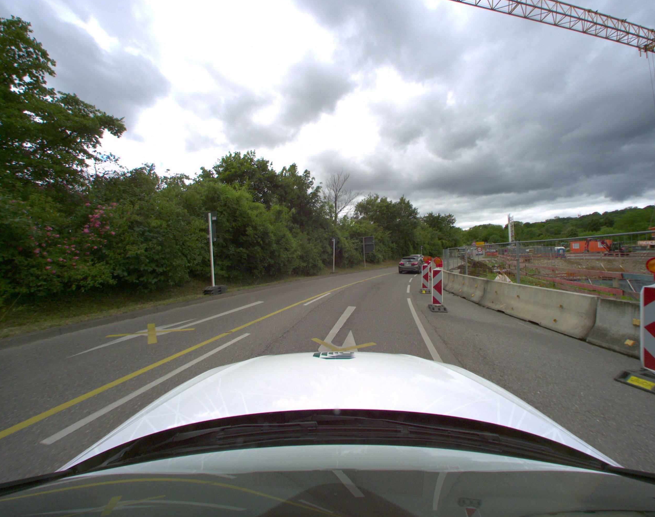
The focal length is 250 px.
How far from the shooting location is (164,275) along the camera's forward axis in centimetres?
890

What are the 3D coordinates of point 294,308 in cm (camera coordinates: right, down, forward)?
(-100, 146, 759)

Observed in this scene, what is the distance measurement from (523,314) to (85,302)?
464 inches

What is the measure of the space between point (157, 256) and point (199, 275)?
391 centimetres

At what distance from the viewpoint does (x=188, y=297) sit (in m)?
8.67

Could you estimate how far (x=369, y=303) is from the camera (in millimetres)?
8243

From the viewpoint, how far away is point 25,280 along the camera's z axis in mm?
5981

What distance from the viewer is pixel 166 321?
19.8 feet

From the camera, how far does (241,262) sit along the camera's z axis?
45.8 feet

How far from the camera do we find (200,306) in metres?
7.77

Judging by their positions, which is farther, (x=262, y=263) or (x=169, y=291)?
(x=262, y=263)

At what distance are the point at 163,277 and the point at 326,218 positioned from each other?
15.8 m

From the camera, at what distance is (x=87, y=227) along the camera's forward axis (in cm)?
748

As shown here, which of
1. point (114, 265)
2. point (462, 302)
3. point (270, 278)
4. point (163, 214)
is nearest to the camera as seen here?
point (114, 265)

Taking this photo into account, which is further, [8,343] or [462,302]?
[462,302]

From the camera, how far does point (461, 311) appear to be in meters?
7.18

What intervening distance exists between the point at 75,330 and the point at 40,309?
2342mm

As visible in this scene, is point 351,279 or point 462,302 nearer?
point 462,302

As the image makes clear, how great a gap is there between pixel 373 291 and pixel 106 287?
9.68 meters

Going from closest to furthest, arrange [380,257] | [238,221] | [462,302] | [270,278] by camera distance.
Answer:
1. [462,302]
2. [238,221]
3. [270,278]
4. [380,257]

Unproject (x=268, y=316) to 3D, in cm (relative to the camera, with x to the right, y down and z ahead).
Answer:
(-154, 147, 654)

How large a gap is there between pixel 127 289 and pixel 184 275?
6.32 ft

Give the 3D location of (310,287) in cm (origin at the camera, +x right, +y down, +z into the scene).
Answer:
(-80, 140, 1225)
